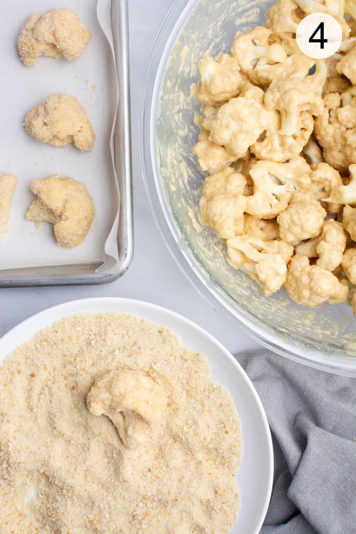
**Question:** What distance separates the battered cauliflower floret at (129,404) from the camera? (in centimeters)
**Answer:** approx. 45.2 centimeters

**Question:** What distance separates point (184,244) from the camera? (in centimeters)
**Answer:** approx. 45.3 centimeters

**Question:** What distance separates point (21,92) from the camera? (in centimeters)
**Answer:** approx. 50.5 centimeters

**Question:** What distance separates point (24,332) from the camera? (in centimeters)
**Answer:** approx. 48.2 centimeters

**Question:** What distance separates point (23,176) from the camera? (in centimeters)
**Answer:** approx. 50.5 centimeters

